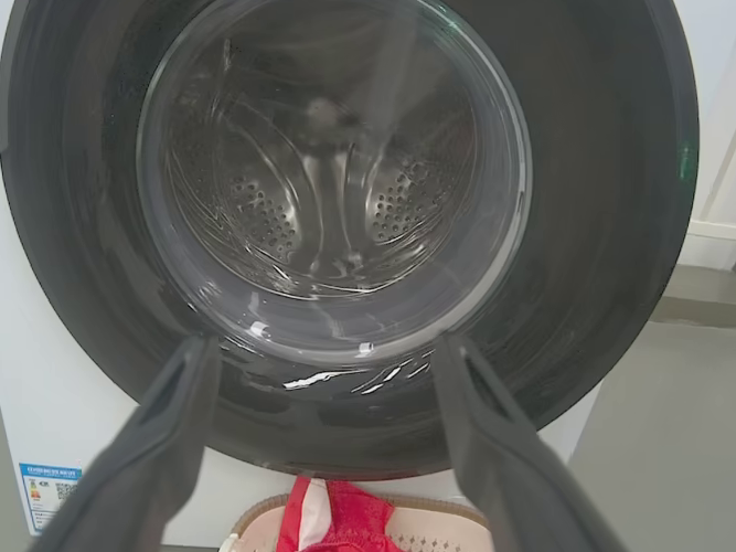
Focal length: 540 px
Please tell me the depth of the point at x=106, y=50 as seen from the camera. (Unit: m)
0.426 meters
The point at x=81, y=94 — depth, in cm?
43.4 centimeters
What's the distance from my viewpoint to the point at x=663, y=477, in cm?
100.1 centimeters
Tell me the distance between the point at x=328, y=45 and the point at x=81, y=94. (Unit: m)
0.213 meters
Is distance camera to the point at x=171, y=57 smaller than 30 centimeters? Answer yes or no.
no
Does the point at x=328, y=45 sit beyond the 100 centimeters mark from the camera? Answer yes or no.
no
